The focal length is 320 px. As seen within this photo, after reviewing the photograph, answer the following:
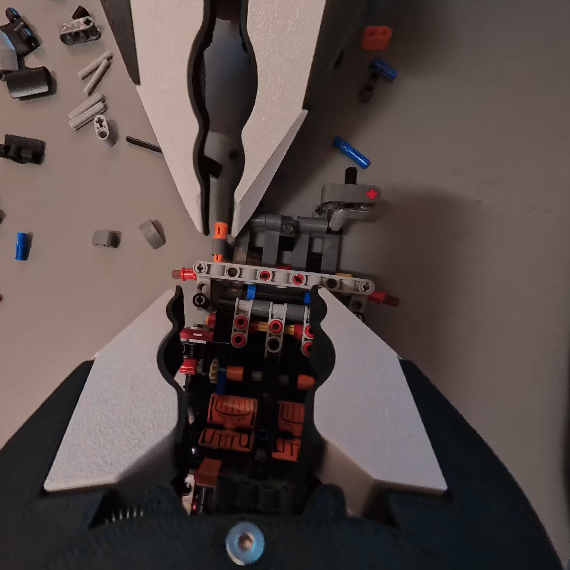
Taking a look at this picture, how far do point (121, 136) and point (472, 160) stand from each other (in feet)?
0.673

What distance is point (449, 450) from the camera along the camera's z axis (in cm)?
6.8

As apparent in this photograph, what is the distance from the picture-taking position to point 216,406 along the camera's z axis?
134 millimetres

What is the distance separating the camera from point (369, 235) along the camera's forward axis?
0.630 feet

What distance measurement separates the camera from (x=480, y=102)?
0.213 metres

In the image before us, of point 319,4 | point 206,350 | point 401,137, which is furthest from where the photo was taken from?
point 401,137

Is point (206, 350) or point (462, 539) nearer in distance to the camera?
point (462, 539)

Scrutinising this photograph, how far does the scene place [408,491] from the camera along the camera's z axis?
59 mm

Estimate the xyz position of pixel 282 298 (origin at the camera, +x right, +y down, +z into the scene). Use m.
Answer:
(-0.002, 0.008, 0.156)

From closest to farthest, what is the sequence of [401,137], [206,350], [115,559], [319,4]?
[115,559] → [319,4] → [206,350] → [401,137]

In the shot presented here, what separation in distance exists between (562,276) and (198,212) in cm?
19.8

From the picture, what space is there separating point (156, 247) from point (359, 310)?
0.117 metres

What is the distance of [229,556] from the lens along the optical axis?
4.3 centimetres

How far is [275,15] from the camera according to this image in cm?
11.6

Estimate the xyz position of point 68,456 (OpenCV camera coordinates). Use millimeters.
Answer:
(-45, 35, 57)

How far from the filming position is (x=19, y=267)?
17.2 cm

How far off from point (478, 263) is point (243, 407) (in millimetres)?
151

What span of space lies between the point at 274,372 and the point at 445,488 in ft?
0.297

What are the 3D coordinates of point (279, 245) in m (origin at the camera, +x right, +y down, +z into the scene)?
(-0.005, -0.019, 0.175)

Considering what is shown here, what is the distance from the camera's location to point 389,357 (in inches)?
3.69

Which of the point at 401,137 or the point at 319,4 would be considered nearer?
the point at 319,4

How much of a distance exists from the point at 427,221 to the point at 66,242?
0.209 metres
